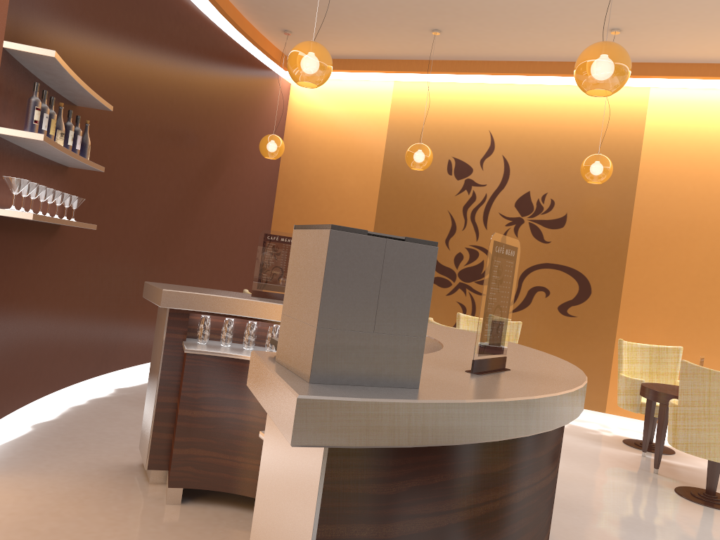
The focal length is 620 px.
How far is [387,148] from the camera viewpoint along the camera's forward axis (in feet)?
27.0

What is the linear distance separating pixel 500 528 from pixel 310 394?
728 millimetres

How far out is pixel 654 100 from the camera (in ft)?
23.4

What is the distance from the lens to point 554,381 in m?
1.87

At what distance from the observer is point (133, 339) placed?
6.06 metres

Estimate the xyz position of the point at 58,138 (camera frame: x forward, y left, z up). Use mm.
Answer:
(3896, 1887, 819)

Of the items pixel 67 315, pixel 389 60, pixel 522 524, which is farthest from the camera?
pixel 389 60

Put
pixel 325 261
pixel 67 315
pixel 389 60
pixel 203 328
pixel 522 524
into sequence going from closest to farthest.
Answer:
pixel 325 261 < pixel 522 524 < pixel 203 328 < pixel 67 315 < pixel 389 60

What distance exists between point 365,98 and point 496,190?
2.19m

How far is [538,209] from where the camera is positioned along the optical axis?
24.7 feet

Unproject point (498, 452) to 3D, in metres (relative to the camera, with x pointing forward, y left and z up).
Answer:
(1.55, -0.34, -0.45)

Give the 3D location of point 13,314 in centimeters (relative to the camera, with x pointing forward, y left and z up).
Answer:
(393, 218, -28)

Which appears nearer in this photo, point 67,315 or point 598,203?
point 67,315

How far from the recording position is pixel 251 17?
705 centimetres

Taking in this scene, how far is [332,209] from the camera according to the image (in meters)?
8.44

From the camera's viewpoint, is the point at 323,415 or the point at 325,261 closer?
the point at 323,415

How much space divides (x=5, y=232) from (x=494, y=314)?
3057 millimetres

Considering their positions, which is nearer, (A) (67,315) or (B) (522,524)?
(B) (522,524)

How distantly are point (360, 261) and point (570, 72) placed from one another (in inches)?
258

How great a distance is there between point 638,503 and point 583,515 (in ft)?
2.22

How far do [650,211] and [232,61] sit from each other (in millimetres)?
5113

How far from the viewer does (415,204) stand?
317 inches

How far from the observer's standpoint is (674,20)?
5.70 m
